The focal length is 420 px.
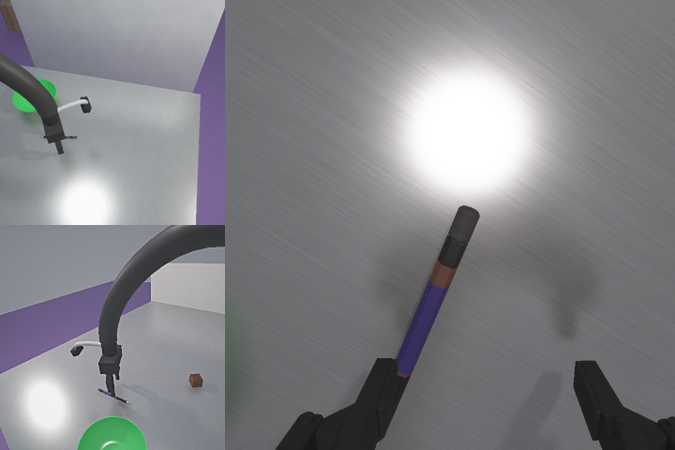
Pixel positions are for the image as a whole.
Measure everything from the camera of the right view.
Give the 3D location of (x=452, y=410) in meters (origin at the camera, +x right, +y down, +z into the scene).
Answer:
(0.001, 0.087, 0.196)

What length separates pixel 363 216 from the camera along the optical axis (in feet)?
0.556

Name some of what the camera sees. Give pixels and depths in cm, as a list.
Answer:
- pencil (433, 296): 16.9 cm

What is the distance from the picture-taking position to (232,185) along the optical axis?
0.169 m

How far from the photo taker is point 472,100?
0.502ft

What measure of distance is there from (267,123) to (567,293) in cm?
13.6

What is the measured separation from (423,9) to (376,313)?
12.1 centimetres

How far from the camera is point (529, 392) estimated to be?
19.1 cm

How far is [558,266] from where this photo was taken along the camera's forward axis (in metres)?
0.171

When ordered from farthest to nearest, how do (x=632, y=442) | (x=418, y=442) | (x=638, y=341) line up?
1. (x=418, y=442)
2. (x=638, y=341)
3. (x=632, y=442)

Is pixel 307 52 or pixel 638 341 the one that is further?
pixel 638 341

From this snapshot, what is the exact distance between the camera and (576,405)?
0.627 feet

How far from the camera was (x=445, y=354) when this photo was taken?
187mm

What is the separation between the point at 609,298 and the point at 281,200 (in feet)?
0.461

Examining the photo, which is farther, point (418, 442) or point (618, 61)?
point (418, 442)

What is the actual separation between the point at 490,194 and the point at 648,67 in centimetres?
7.2

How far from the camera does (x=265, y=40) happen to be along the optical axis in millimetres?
152

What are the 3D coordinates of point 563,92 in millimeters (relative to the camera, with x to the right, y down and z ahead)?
(41, -48, 150)
